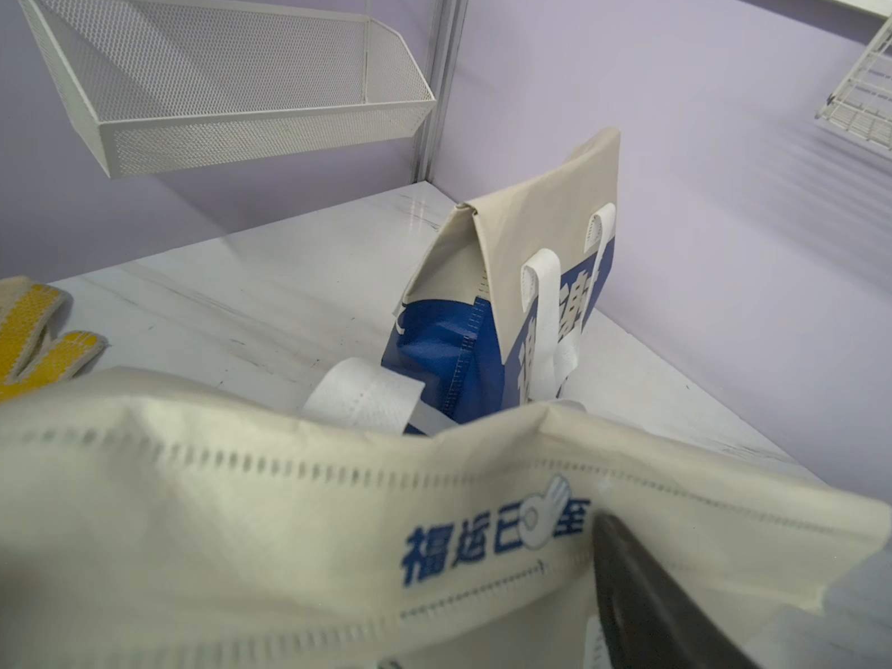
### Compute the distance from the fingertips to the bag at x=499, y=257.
0.12 m

